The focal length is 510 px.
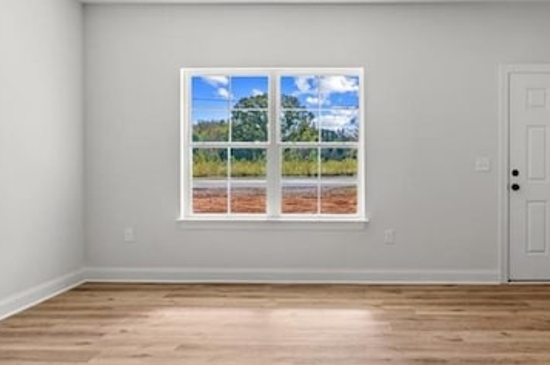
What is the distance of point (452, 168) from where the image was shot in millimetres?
4749

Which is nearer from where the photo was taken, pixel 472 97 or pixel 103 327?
pixel 103 327

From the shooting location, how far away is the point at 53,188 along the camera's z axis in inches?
190

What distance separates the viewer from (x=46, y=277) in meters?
4.80

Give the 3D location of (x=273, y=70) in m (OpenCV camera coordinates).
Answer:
(0.00, -1.11, 5.07)

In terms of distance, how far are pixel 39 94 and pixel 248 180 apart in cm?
194

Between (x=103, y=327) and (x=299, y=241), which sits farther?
(x=299, y=241)

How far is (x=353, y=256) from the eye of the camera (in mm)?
4929

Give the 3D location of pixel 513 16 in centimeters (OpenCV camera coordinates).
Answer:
(228, -159, 461)

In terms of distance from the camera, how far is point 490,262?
472 centimetres

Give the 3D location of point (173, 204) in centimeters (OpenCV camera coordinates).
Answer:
(-96, 20, 518)

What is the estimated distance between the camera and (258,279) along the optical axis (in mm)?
5062

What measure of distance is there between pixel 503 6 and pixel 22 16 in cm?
419

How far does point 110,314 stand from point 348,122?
106 inches

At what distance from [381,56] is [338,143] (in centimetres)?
95

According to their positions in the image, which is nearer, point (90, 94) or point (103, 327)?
point (103, 327)

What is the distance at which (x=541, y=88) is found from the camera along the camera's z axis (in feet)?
15.1

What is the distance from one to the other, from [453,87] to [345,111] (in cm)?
107

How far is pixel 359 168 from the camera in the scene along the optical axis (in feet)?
16.3

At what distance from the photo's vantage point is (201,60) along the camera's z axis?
5110 millimetres

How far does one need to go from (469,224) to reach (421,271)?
2.13 feet
